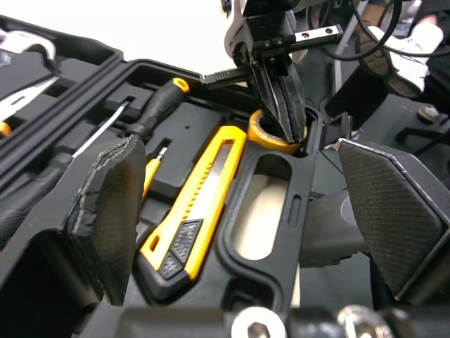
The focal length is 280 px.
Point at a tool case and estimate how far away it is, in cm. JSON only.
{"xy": [58, 121], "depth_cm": 21.3}
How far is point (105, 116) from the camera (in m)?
0.25
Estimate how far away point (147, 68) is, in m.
0.28
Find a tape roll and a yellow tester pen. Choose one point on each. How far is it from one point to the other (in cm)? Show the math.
Tape roll: at (256, 134), depth ≈ 23.5 cm
Yellow tester pen: at (171, 256), depth ≈ 17.3 cm
Difference in the image plane ≈ 10.4 cm
Depth difference = 23.5 - 17.3 = 6.2 cm
Total distance = √(difference in the image plane² + depth difference²) = √(10.4² + 6.2²) = 12.1 cm
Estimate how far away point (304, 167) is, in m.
0.22
